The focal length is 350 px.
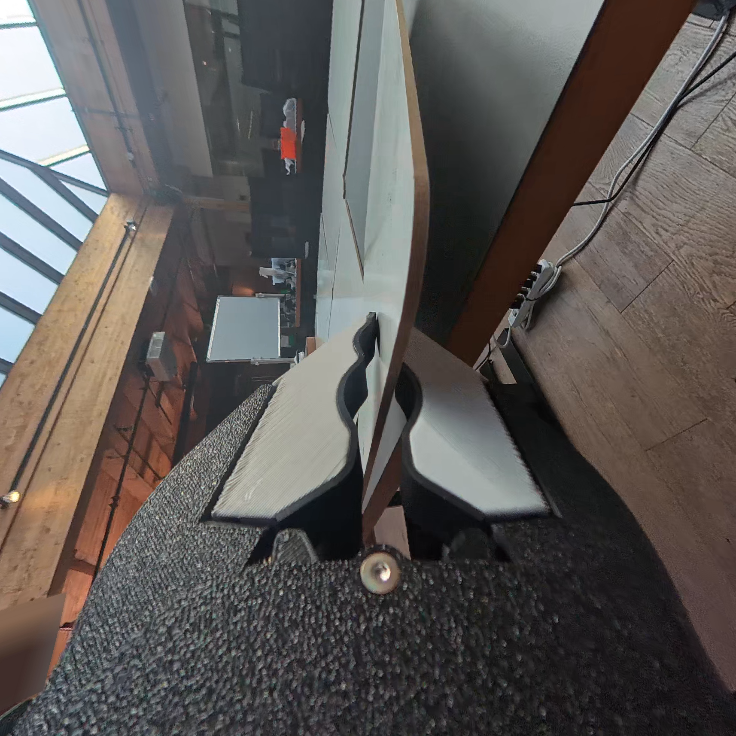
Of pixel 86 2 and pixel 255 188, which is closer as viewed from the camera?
pixel 255 188

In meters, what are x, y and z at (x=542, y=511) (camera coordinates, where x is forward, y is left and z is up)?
(0.064, -0.033, -0.026)

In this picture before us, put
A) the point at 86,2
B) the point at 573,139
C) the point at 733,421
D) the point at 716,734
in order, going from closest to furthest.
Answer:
1. the point at 716,734
2. the point at 573,139
3. the point at 733,421
4. the point at 86,2

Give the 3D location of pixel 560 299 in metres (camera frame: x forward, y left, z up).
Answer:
(1.042, -0.606, 0.218)

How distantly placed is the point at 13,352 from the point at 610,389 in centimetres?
641.2

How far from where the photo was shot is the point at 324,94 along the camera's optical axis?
1538 mm

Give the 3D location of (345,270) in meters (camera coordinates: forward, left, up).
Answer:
(0.504, 0.030, 0.146)

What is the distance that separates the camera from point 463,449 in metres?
0.077

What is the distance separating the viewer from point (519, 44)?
131 millimetres

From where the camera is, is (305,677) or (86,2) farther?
(86,2)

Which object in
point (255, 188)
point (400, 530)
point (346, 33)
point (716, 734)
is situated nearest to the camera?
point (716, 734)

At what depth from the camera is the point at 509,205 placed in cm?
14.4

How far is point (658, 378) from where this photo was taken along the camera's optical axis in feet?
2.513

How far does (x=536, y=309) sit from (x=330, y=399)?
4.041 feet

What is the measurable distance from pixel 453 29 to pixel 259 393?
227 mm

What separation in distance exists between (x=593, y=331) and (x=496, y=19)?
974 mm

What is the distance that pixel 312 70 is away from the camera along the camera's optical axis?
149.2 centimetres

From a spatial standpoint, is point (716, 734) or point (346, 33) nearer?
point (716, 734)

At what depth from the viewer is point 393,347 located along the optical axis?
0.097 m

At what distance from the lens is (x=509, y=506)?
0.065m

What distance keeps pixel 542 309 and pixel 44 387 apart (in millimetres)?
5489

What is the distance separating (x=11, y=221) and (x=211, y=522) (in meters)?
7.465

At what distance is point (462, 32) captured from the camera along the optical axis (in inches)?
6.77
